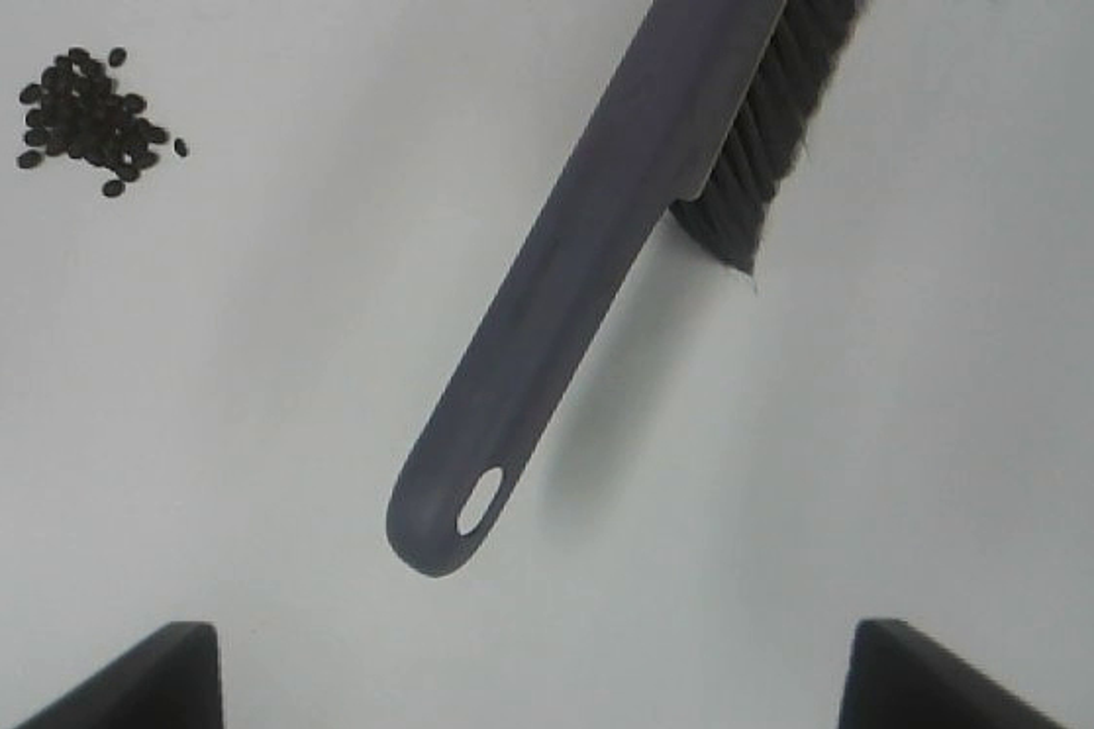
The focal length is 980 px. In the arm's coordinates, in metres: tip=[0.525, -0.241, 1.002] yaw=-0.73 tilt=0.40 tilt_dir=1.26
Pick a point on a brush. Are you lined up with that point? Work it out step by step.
Brush: at (695, 132)
Going straight down, the gripper lands at: (629, 513)
Gap right in the image ≈ 0.022 m
Gap up in the image ≈ 0.123 m
Image right, in the arm's axes = (cos(yaw), sin(yaw)) = (cos(-0.73), sin(-0.73)) = (0.745, -0.667)
Image up, in the arm's axes = (-sin(yaw), cos(yaw)) = (0.667, 0.745)
Move = gap right * image right + gap up * image up = 0.022 * (0.745, -0.667) + 0.123 * (0.667, 0.745) = (0.098, 0.077) m
New position = tip + move = (0.525, -0.241) + (0.098, 0.077) = (0.623, -0.164) m
Length of the move = sqrt(0.098^2 + 0.077^2) = 0.125 m
Lined up (within 0.02 m)? 0.125 >= 0.02, so no
